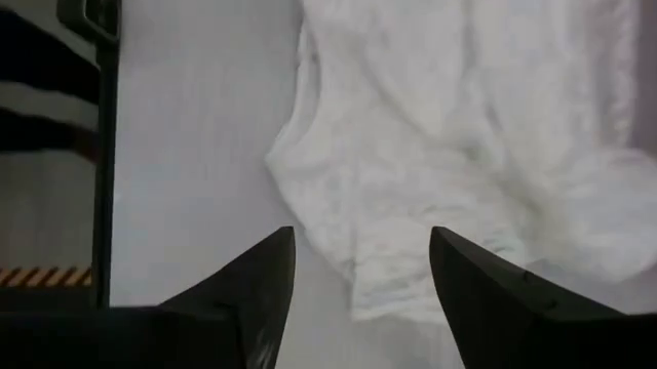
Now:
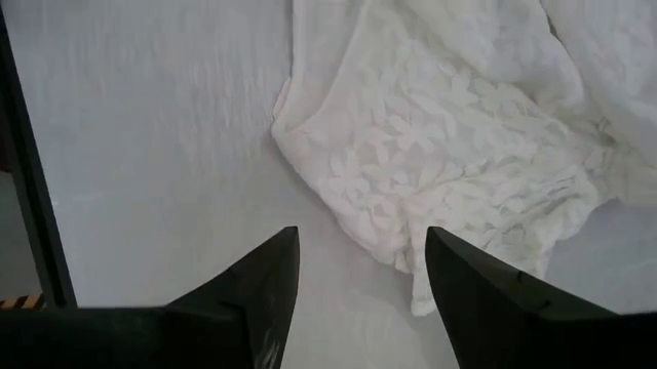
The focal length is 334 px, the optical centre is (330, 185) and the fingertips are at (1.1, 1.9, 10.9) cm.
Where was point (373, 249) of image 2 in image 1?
[327, 257]
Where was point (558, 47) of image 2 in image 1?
[488, 126]
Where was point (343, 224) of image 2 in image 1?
[307, 234]
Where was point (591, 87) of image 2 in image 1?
[514, 160]
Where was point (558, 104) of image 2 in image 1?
[491, 169]
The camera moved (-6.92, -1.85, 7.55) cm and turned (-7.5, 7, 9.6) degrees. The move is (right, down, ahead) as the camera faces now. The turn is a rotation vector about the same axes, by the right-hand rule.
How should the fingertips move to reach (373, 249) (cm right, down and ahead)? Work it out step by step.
Match in image 1: (327, 257)
Lens distortion: small
Without the rotation = (327, 257) rotated by (7.5, -7, -9.6) degrees = (295, 216)
Shift in x = 295 − 373 = -78 px
Pixels from centre = 295 − 330 = -35 px
Depth = (focal length × move right − pixels from centre × move ahead) ÷ shift = (334 × (-6.92) − (-35) × 7.55) ÷ (-78) = (-2311.28 − (-264.25)) ÷ (-78) = -2047.03 ÷ (-78) = 26.2 cm
Right of the camera = (x − centre x) × depth ÷ focal length = (373 − 330) × 26.2 ÷ 334 = 3.4 cm
Down from the camera = (y − centre y) × depth ÷ focal length = (249 − 185) × 26.2 ÷ 334 = 5.0 cm
From the fingertips = (right, down, depth) − fingertips = (3.4, 5.0, 26.2) − (1.1, 1.9, 10.9) = (2.3, 3.1, 15.3) cm
Would the fingertips close on that exact spot? no
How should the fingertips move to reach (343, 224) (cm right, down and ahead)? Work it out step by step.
Match in image 1: (307, 234)
Lens distortion: small
Without the rotation = (307, 234) rotated by (7.5, -7, -9.6) degrees = (271, 197)
Shift in x = 271 − 343 = -72 px
Pixels from centre = 271 − 330 = -59 px
Depth = (focal length × move right − pixels from centre × move ahead) ÷ shift = (334 × (-6.92) − (-59) × 7.55) ÷ (-72) = (-2311.28 − (-445.45)) ÷ (-72) = -1865.83 ÷ (-72) = 25.9 cm
Right of the camera = (x − centre x) × depth ÷ focal length = (343 − 330) × 25.9 ÷ 334 = 1.0 cm
Down from the camera = (y − centre y) × depth ÷ focal length = (224 − 185) × 25.9 ÷ 334 = 3.0 cm
From the fingertips = (right, down, depth) − fingertips = (1.0, 3.0, 25.9) − (1.1, 1.9, 10.9) = (-0.1, 1.1, 15.0) cm
Would the fingertips close on that exact spot? no
